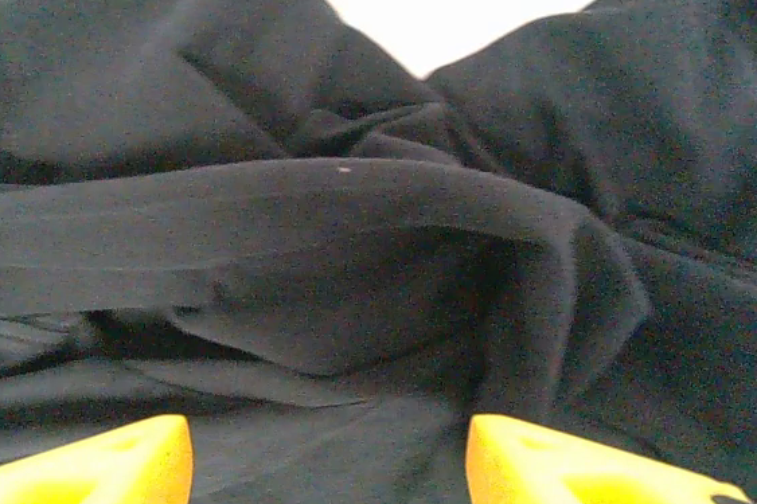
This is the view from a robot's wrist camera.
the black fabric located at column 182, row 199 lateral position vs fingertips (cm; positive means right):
-4
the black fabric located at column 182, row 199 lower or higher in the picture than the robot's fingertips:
higher
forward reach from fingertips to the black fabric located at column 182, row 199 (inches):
3
